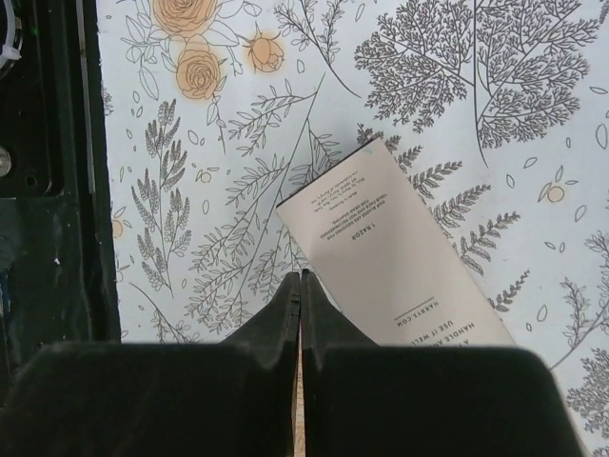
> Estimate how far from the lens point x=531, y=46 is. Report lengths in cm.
17.3
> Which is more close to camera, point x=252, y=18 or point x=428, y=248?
point x=428, y=248
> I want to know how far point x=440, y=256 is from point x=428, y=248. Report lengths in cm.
0.6
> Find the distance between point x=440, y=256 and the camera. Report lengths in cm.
15.8
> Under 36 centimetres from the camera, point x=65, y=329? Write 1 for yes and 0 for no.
1
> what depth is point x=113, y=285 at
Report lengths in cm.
23.2
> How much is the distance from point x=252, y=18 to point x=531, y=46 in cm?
13.8
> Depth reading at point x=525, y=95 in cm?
17.6
